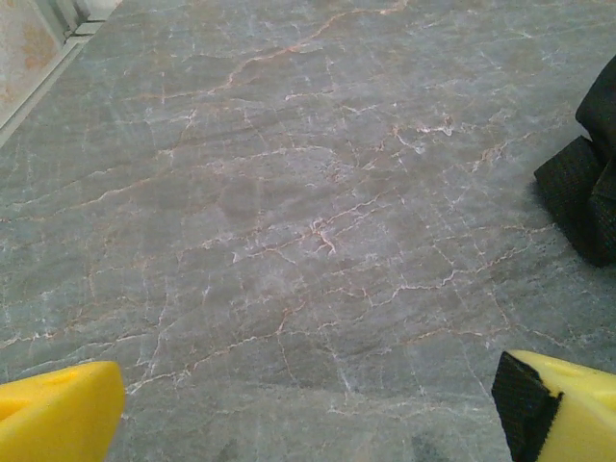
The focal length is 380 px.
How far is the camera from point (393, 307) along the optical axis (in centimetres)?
16.7

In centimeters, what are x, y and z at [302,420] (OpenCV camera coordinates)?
(0.0, 7.2, 14.3)

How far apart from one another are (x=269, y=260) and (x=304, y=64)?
17.8 centimetres

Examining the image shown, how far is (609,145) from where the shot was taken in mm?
172

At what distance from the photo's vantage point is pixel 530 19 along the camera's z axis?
306 millimetres

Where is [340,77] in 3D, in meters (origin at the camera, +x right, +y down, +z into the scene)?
(0.027, -0.113, 0.277)

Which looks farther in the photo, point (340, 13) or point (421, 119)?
point (340, 13)

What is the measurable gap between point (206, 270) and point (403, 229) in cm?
10.1

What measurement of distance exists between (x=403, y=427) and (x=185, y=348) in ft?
0.309

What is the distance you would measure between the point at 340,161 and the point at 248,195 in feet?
0.190

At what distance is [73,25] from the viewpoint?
1.354 ft

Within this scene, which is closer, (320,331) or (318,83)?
(320,331)

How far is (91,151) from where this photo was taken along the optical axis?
9.77 inches

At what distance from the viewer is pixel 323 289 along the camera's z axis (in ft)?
0.576

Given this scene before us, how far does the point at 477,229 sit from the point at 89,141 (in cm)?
24.9

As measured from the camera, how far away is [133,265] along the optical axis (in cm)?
19.2

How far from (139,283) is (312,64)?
0.206m

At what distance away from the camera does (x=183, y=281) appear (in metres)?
0.183

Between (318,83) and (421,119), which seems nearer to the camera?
(421,119)

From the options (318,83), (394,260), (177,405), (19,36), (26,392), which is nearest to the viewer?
(26,392)

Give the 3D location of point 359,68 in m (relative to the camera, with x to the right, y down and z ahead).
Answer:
(0.042, -0.122, 0.282)

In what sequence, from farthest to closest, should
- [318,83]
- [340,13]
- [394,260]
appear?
[340,13] → [318,83] → [394,260]

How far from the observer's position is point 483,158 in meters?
0.217
